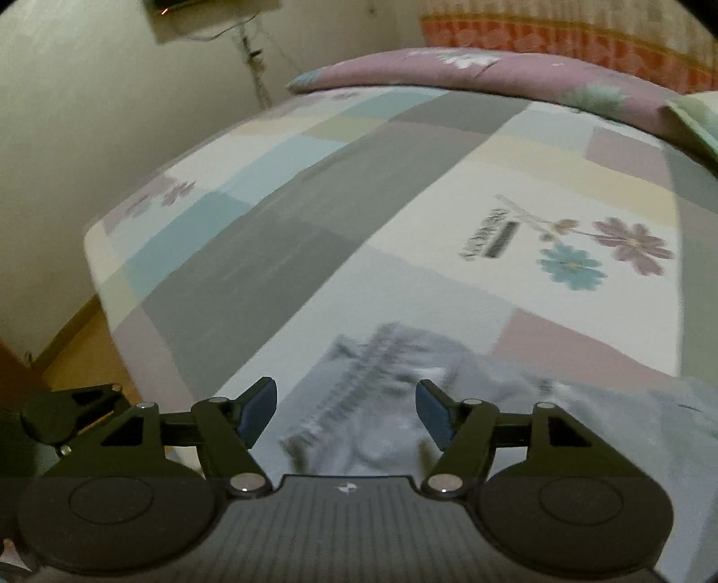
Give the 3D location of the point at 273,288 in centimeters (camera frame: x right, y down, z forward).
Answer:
(-8.4, -2.3, 35.7)

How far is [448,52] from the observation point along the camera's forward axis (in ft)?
2.572

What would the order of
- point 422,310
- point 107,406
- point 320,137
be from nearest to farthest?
point 107,406, point 422,310, point 320,137

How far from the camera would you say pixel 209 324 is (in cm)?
34.7

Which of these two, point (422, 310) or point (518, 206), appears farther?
point (518, 206)

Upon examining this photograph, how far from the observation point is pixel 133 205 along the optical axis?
728 mm

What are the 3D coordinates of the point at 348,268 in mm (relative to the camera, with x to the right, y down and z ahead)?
(-2, -43, 348)

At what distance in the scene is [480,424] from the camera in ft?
0.267

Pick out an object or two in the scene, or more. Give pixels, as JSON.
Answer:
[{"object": "cream wall", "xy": [90, 112]}]

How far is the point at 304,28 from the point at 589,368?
216.8 centimetres

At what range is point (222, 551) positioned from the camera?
4.0 centimetres

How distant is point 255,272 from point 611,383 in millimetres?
380

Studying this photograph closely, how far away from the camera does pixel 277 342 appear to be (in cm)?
30.4

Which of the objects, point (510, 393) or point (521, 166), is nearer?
point (510, 393)

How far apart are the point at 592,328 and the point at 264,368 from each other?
293mm

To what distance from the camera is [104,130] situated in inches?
39.62

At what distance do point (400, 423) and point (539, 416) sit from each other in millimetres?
146

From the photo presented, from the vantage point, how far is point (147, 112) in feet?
3.671
